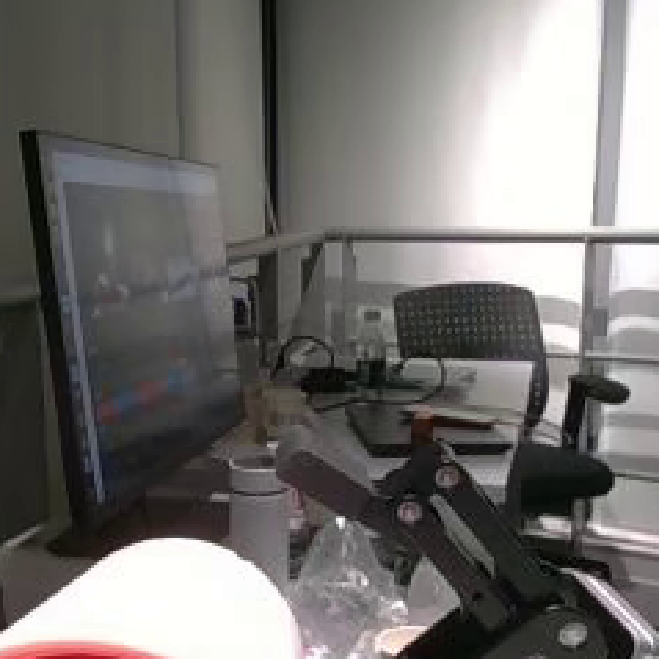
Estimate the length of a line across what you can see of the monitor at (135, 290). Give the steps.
Actual size ≈ 37.2 cm
Edge pixels: (117, 147), (159, 481)
Apparent size = √((159 − 117)² + (481 − 147)²) = 337 px
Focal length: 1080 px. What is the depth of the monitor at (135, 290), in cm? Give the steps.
Distance from the camera = focal length × actual size / apparent size = 1080 × 37.2 / 337 = 119.2 cm
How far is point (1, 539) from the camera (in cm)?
139.2
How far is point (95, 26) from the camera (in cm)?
191.8
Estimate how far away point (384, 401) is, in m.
2.02
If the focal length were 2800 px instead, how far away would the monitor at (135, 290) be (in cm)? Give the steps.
Distance from the camera = focal length × actual size / apparent size = 2800 × 37.2 / 337 = 309.1 cm
